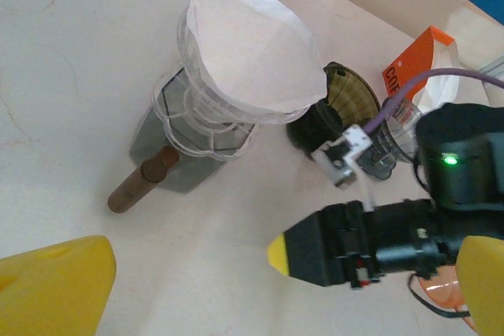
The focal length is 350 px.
Rejecting the object shown lower in the frame, which of the white paper coffee filter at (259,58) or the wooden handle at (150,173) would be chosen? the white paper coffee filter
To fix the centring error on the wooden handle, should the camera be rotated right or left? left
Sweeping your eyes left to right across the picture, which one do you see second, the wooden handle or the white paper coffee filter? the white paper coffee filter
Which of the wooden handle or the white paper coffee filter has the larger y coordinate if y increases downward in the image? the wooden handle
